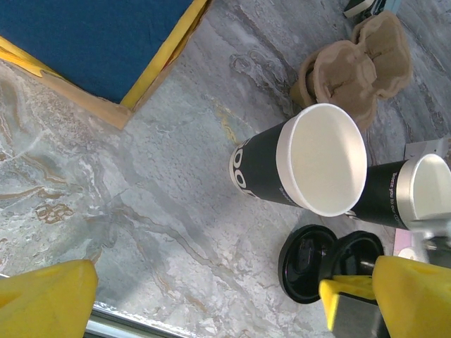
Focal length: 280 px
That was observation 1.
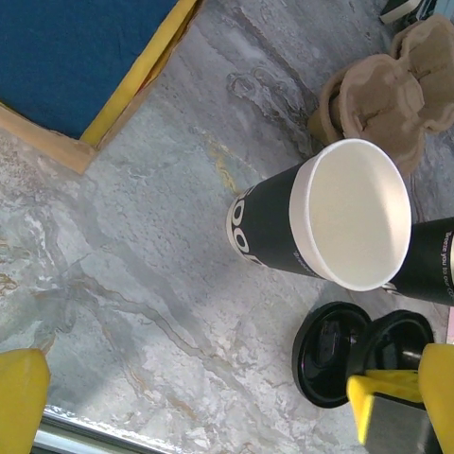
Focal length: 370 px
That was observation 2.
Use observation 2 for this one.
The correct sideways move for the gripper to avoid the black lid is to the left.
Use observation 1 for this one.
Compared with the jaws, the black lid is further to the right in the image.
